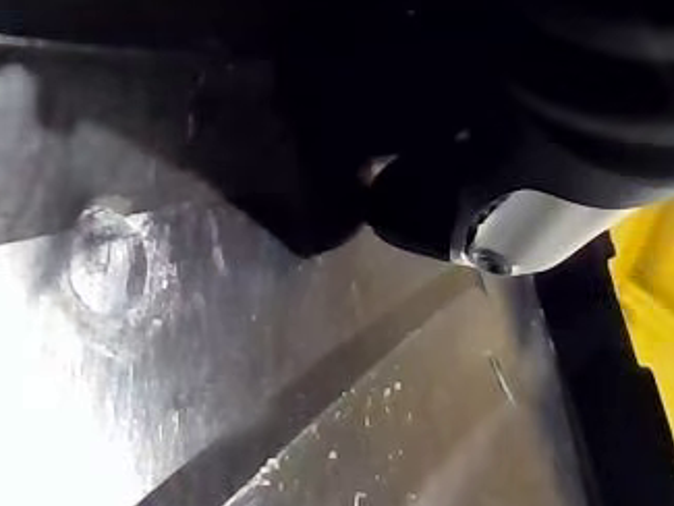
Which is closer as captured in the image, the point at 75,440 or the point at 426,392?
the point at 75,440

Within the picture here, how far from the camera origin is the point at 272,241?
0.274 ft

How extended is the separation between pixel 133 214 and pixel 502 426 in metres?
0.090

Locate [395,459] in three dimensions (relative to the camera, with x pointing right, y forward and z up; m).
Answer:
(0.009, 0.098, -0.032)

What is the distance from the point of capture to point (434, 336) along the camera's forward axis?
0.113 m

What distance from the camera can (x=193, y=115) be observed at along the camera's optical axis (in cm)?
7.2

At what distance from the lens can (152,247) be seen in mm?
68

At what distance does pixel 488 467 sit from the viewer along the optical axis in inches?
4.64

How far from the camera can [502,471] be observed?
0.122 meters

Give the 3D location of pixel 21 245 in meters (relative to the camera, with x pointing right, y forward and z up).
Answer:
(-0.029, 0.056, 0.001)

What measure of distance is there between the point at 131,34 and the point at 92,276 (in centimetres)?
2.5

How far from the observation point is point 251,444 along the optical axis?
0.251 ft

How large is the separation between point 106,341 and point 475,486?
7.8cm

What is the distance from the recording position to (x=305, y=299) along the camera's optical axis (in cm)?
8.8

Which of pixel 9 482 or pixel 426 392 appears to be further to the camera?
pixel 426 392

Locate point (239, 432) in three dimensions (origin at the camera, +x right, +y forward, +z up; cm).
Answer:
(-1.2, 7.5, -2.2)

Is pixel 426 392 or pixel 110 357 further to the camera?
pixel 426 392

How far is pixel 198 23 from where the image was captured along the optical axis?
0.221 ft

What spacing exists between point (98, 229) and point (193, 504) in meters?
0.032

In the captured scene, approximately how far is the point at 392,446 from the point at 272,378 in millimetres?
28
